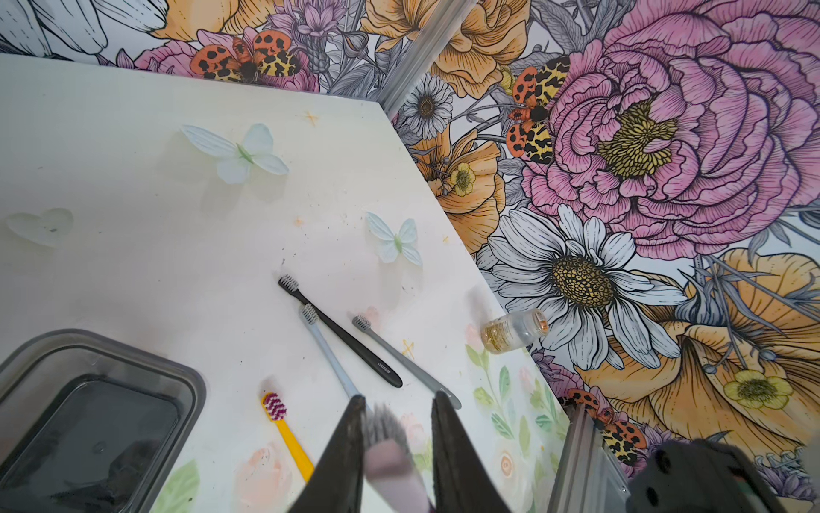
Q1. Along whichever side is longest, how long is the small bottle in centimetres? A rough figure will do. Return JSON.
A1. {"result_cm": 10}

